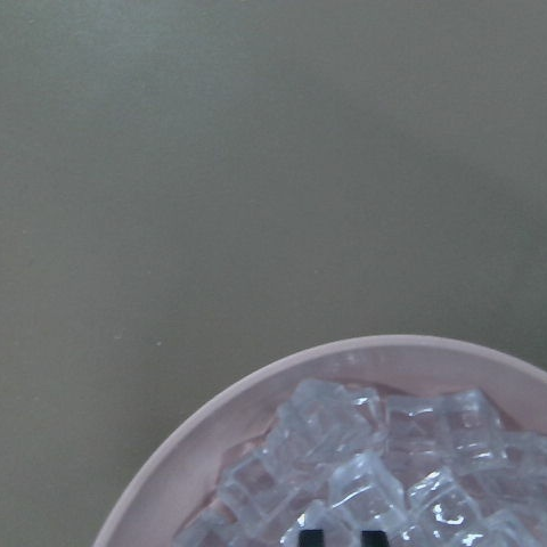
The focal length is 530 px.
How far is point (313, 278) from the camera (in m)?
0.27
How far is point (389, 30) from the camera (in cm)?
31.5
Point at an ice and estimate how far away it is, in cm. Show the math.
Location: (367, 492)
Endpoints: (346, 517), (394, 476)
Size in the image = √((394 - 346)² + (517 - 476)²) = 63 px
Actual size ≈ 2.2 cm
Depth = focal length · actual size / size in the image = 530 · 2.2 / 63 = 18.5 cm
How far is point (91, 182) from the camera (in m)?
0.27
